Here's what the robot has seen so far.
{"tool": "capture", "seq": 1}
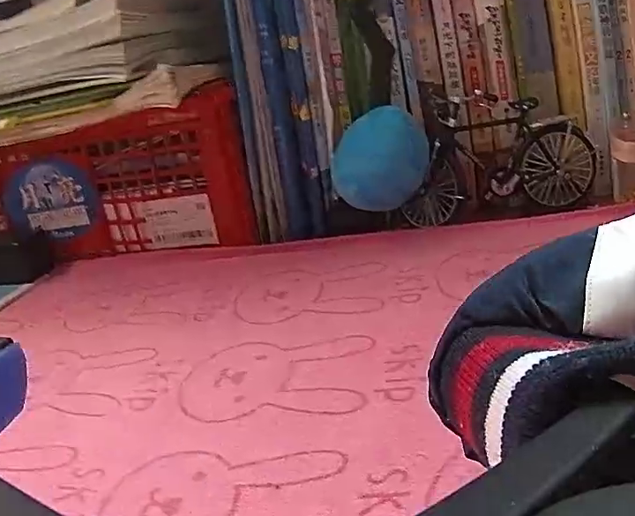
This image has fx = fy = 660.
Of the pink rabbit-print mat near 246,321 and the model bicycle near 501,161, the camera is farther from the model bicycle.
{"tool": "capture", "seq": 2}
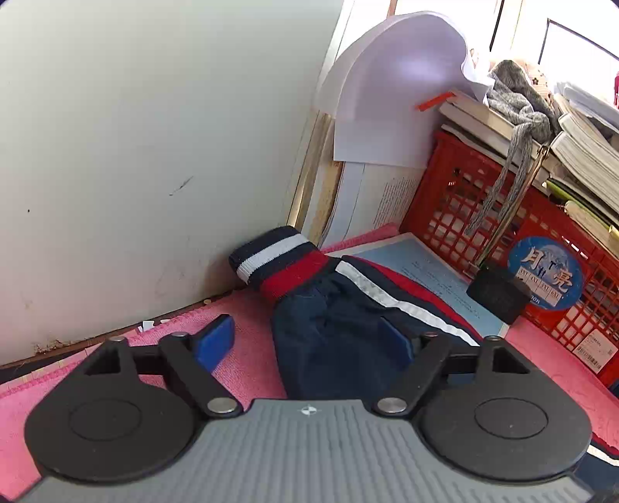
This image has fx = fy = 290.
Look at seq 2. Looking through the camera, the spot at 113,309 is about 124 mm away.
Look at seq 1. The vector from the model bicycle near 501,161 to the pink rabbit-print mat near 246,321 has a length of 234 mm.
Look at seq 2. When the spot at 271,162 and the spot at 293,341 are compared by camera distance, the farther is the spot at 271,162.
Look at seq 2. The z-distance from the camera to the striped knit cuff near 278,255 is 163 mm.
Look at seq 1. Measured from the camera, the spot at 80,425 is 311 mm away.
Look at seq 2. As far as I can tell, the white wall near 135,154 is 98 mm from the camera.
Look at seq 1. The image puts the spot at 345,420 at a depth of 292 mm.
